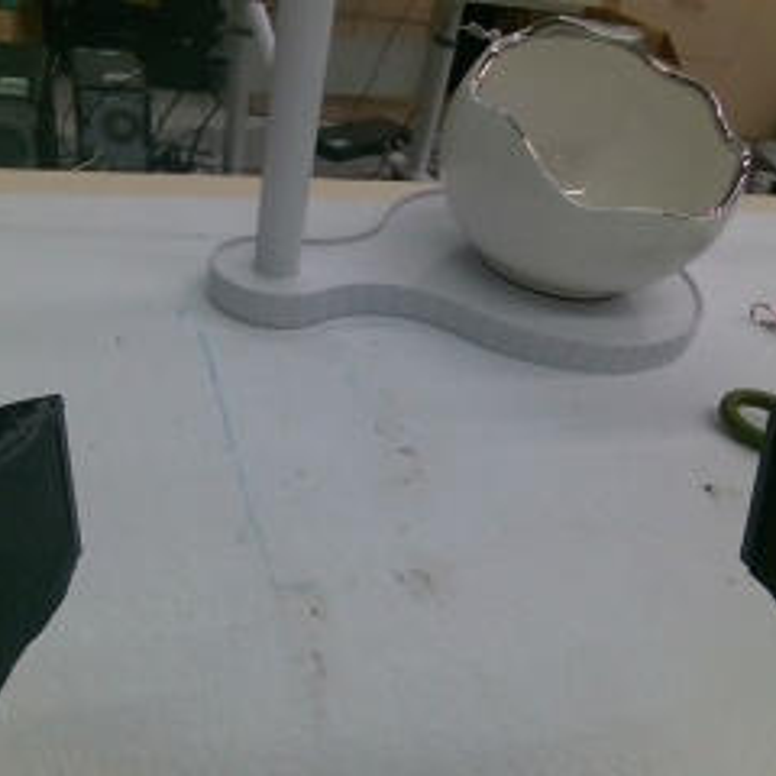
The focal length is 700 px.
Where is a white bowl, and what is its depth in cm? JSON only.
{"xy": [593, 156], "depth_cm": 36.8}
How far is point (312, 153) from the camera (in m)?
0.276
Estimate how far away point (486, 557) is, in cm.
21.7
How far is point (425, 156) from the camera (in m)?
2.108
